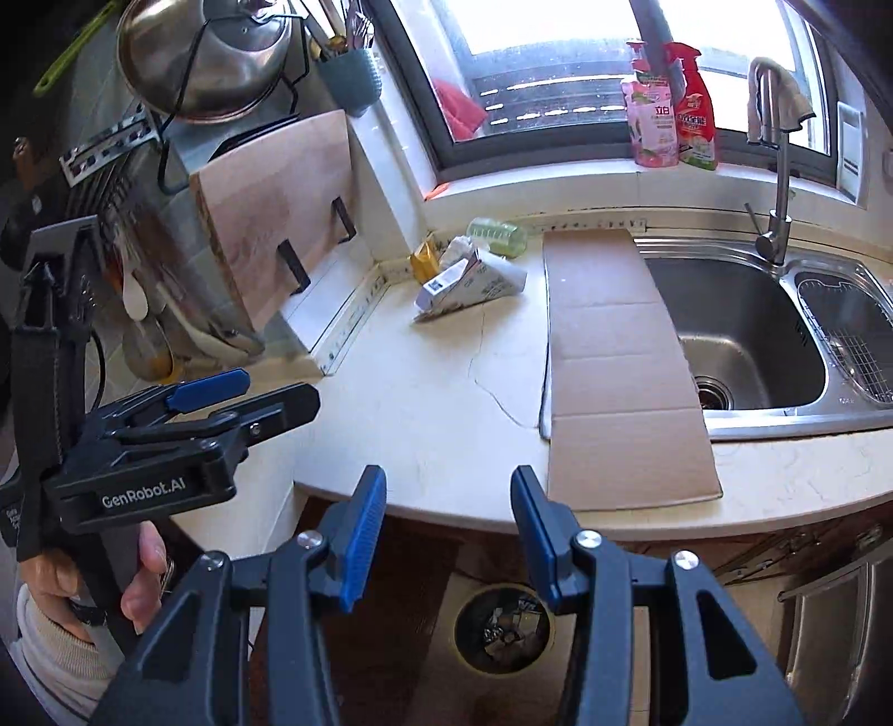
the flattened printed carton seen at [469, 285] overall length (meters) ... 0.164
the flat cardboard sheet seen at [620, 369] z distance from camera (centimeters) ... 34.5
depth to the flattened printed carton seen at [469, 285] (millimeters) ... 476
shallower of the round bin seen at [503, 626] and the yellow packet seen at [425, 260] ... yellow packet
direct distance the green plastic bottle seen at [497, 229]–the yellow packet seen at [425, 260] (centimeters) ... 14.2
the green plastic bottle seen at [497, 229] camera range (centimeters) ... 56.4
